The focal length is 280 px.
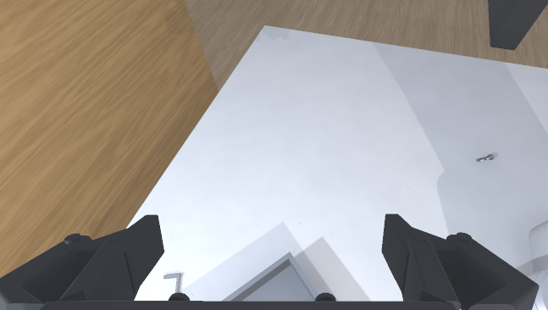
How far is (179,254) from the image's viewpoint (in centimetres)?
40.4

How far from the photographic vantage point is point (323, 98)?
53.9cm

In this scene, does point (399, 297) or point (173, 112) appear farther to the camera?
point (173, 112)

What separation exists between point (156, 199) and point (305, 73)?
1.241 ft

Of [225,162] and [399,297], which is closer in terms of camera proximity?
[399,297]

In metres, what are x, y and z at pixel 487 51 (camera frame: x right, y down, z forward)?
(1.185, -0.577, 1.455)

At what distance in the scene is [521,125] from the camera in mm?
455

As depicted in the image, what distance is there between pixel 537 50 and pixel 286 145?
5.858 feet

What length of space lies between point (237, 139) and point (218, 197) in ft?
0.38

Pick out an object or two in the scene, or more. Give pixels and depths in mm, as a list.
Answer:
- bolt (488, 157): 423 mm
- hex key (177, 280): 381 mm

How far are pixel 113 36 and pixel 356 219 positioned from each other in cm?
59.8

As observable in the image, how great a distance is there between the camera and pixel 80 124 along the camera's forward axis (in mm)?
576

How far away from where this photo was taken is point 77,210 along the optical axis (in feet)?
2.04

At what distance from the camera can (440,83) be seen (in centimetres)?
52.8

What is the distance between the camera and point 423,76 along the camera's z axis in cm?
54.3

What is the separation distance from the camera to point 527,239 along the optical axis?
0.36 metres

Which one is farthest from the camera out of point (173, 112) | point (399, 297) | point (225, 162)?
point (173, 112)

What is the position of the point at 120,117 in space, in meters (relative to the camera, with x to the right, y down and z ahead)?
(-0.354, -0.088, 0.659)
